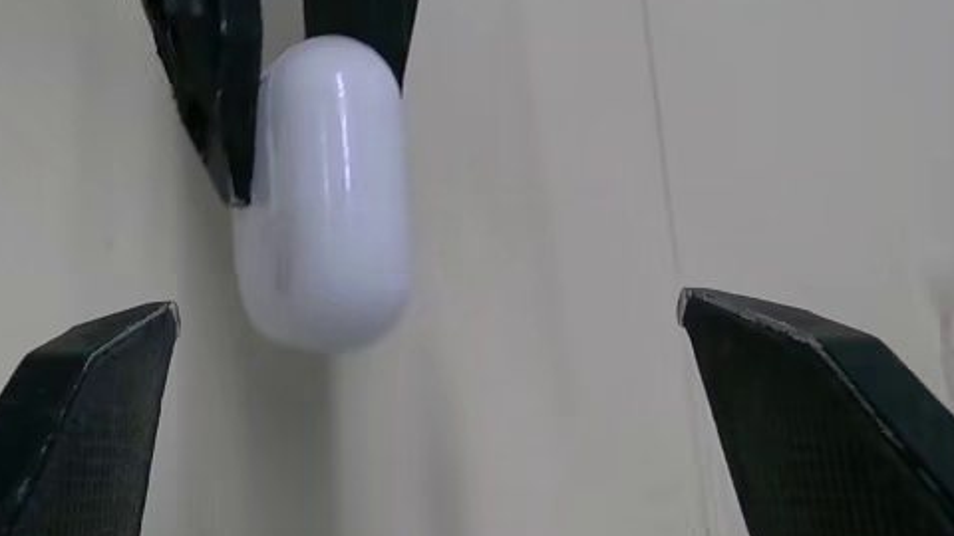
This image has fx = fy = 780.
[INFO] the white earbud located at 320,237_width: 2.4 cm
